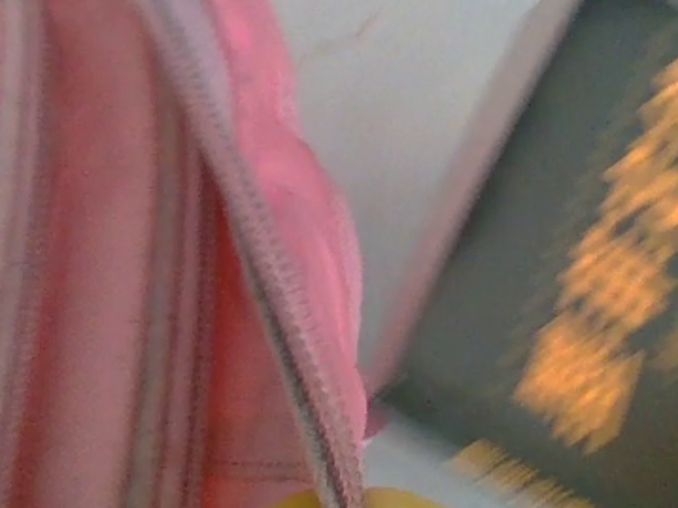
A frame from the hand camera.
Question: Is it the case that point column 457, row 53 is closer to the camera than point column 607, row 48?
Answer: No.

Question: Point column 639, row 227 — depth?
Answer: 20.3 cm.

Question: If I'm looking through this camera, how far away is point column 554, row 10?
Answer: 22.0 cm.

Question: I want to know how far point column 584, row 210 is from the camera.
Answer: 20.0 cm.

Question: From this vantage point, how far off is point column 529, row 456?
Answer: 18.3 cm.

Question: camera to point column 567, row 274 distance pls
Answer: 19.5 cm.

